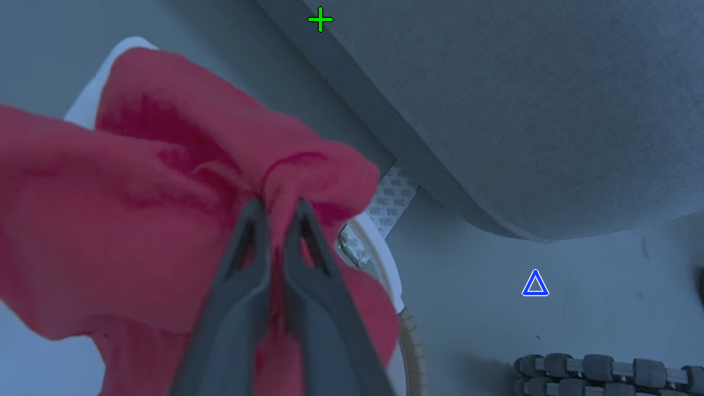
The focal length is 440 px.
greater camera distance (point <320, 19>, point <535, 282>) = point <535, 282>
